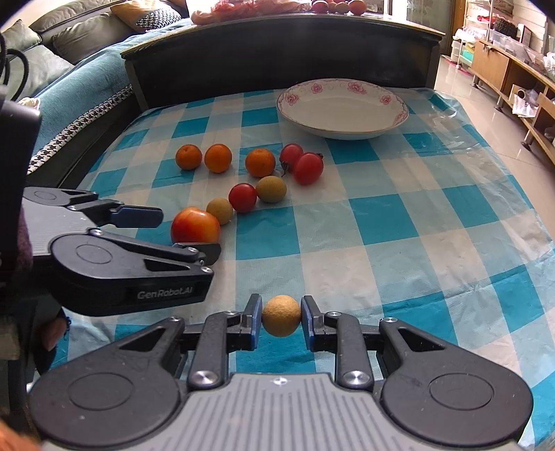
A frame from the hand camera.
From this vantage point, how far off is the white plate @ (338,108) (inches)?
13.6
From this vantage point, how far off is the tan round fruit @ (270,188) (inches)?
9.7
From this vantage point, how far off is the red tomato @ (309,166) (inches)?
10.0
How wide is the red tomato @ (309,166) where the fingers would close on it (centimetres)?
2.9
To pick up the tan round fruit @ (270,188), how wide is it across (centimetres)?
3.0
